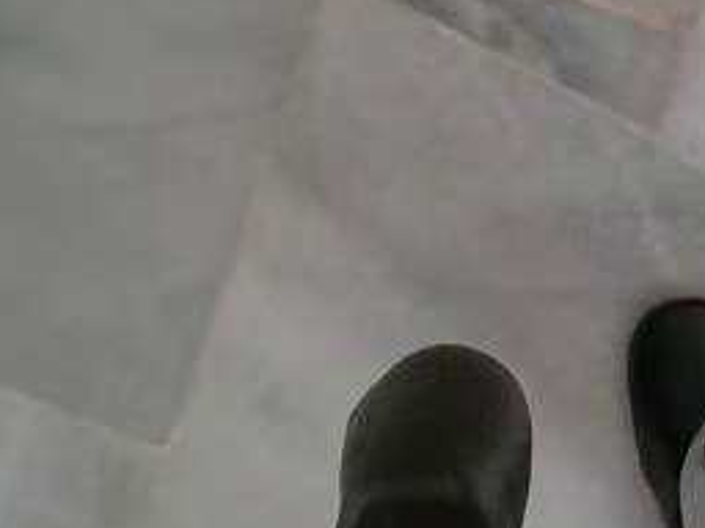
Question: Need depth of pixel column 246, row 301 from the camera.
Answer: I'd say 66.0 cm.

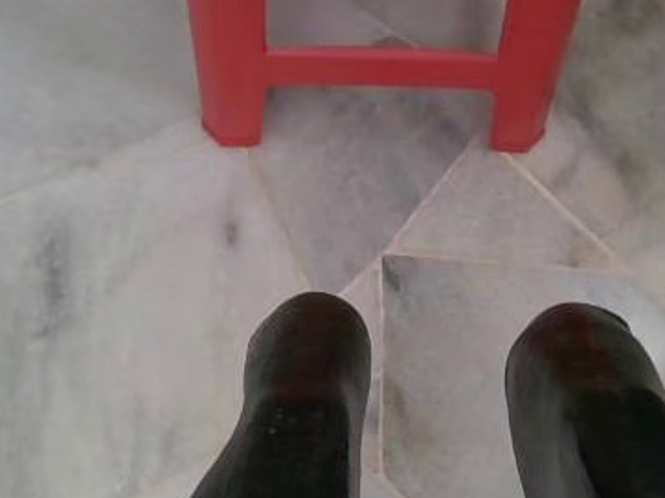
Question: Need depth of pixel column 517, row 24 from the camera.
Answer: I'd say 59.3 cm.

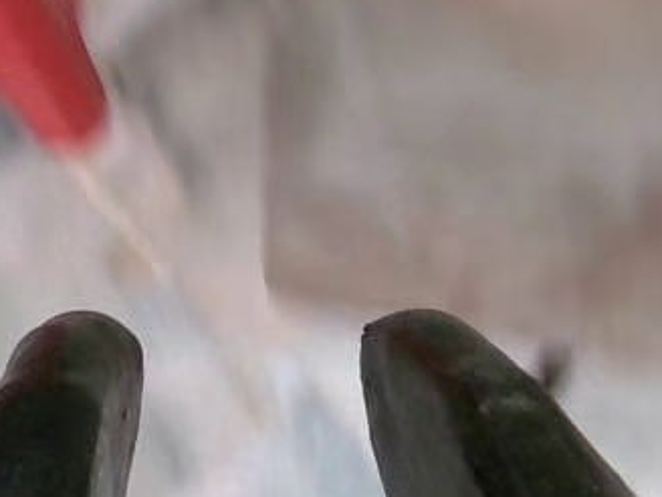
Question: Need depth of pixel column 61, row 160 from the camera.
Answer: I'd say 76.1 cm.

